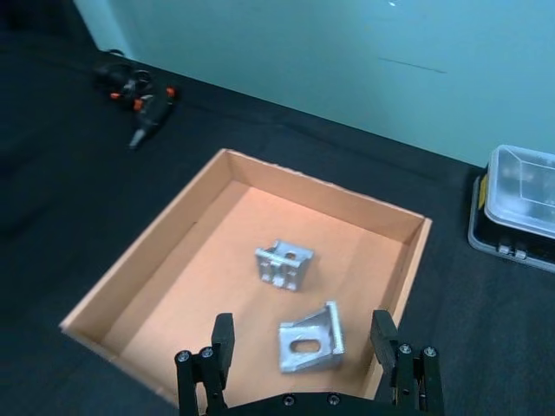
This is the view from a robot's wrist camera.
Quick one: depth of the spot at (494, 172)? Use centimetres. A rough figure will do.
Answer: 29 cm
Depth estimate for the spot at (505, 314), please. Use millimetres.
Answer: 264 mm
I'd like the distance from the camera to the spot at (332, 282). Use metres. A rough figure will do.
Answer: 0.28 m
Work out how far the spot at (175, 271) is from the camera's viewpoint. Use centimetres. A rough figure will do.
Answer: 29 cm
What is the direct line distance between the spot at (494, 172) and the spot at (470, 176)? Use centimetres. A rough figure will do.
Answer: 7 cm
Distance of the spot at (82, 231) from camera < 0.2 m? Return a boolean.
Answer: false
